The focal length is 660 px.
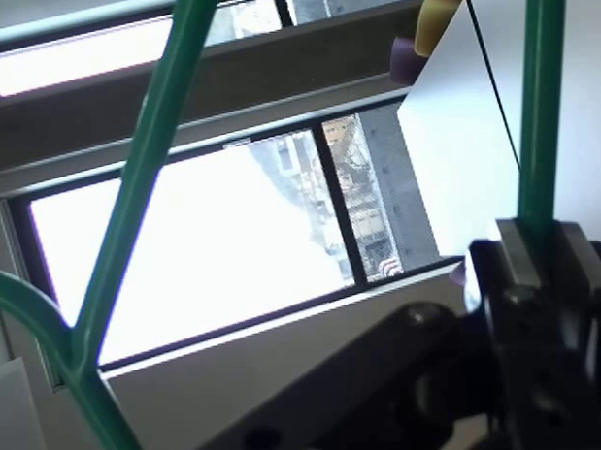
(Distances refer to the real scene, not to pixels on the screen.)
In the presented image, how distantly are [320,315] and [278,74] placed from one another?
1239mm

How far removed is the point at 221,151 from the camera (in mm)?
3654

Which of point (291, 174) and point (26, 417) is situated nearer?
point (26, 417)

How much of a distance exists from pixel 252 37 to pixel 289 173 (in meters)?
0.74

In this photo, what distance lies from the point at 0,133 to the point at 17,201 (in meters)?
0.40

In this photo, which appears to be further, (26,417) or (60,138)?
(60,138)

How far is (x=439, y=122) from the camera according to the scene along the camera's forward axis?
7.988 ft

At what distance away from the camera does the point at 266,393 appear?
3406 millimetres

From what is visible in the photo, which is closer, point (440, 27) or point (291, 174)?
point (440, 27)

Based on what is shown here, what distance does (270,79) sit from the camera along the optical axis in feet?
11.06

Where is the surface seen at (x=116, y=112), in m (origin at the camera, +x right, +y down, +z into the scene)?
(-0.875, -0.551, 3.384)

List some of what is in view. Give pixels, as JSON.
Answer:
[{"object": "green hanger", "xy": [543, 50]}]

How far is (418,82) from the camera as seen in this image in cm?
256.6

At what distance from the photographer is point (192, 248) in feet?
11.94

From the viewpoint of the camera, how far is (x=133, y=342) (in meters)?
3.63

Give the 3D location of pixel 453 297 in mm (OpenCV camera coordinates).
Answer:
(800, 376, 3396)

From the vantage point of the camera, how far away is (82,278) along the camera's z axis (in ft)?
12.01

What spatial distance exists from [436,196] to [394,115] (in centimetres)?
100.1
